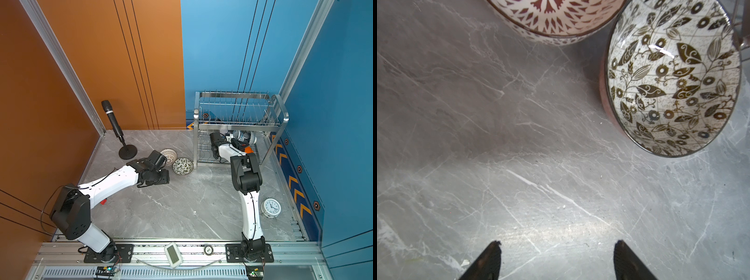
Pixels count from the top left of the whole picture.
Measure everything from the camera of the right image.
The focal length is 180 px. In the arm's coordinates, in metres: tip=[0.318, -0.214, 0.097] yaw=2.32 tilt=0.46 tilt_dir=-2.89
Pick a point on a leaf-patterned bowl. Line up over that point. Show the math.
Leaf-patterned bowl: pixel (671, 79)
Where the gripper would land: (540, 200)
Gap right in the picture ≈ 0.131 m
Gap up in the picture ≈ 0.112 m
Picture right, in the arm's axes = (cos(yaw), sin(yaw)) = (cos(2.32), sin(2.32)) = (-0.681, 0.732)
Picture up, in the arm's axes = (-sin(yaw), cos(yaw)) = (-0.732, -0.681)
Move = gap right * picture right + gap up * picture up = 0.131 * (-0.681, 0.732) + 0.112 * (-0.732, -0.681) = (-0.171, 0.020) m
Goal = tip + move = (0.318, -0.214) + (-0.171, 0.020) = (0.147, -0.194) m
Distance to move = sqrt((-0.171)^2 + 0.020^2) = 0.172 m
Lined up to begin with (within 0.02 m)? 0.172 >= 0.02, so no
